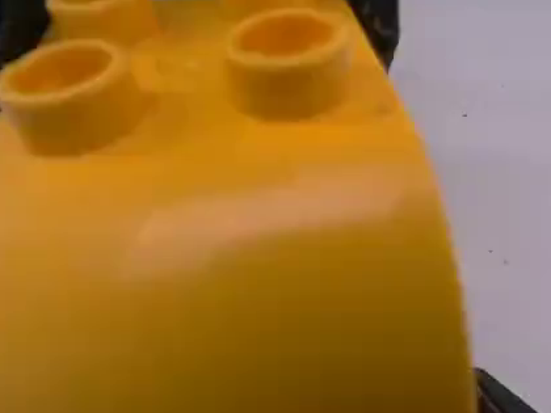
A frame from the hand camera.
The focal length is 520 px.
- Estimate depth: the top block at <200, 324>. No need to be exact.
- 0.04 metres
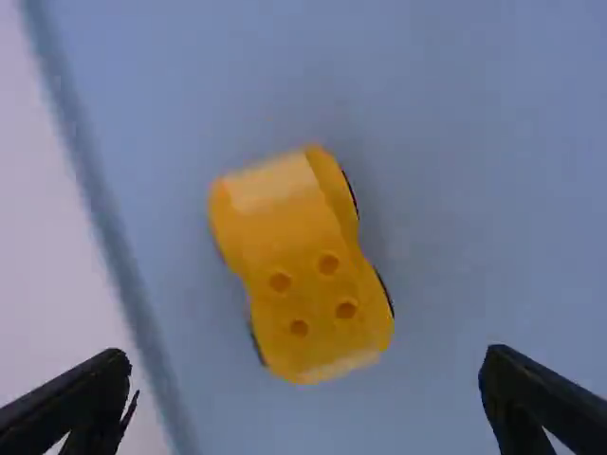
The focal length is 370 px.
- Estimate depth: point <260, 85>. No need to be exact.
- 0.16 metres
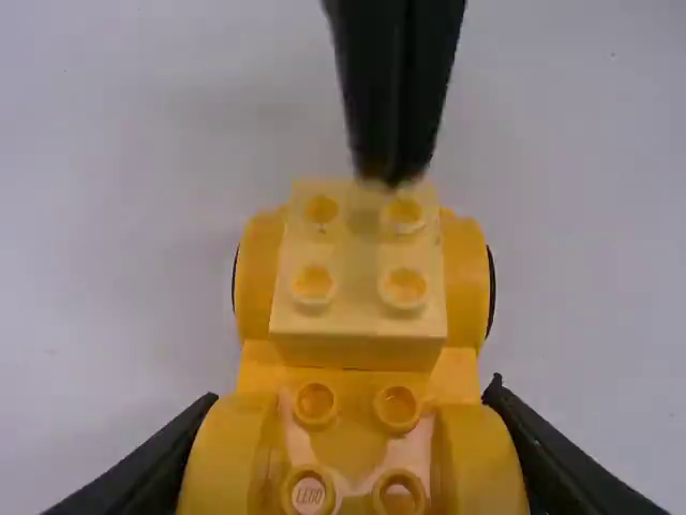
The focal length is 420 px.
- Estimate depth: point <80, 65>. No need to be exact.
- 0.18 metres
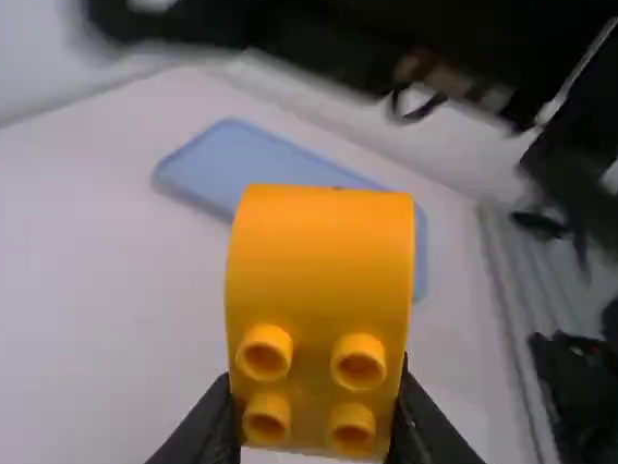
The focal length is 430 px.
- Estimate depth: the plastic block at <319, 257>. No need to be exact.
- 0.07 metres
